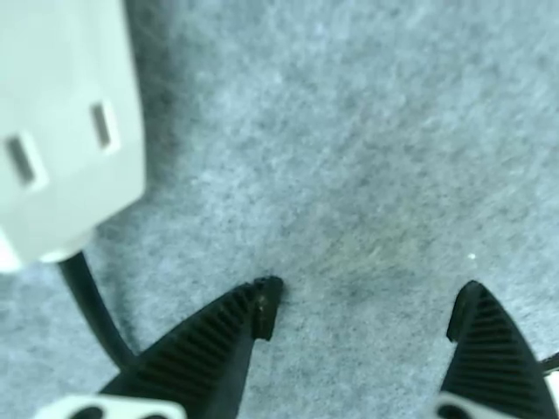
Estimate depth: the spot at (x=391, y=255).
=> I'd say 11.1 cm.
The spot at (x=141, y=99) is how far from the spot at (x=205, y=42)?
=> It comes to 1.6 cm.
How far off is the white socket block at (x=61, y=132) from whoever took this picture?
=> Approximately 4.9 cm.
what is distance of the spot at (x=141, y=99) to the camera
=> 7.1 cm or so.
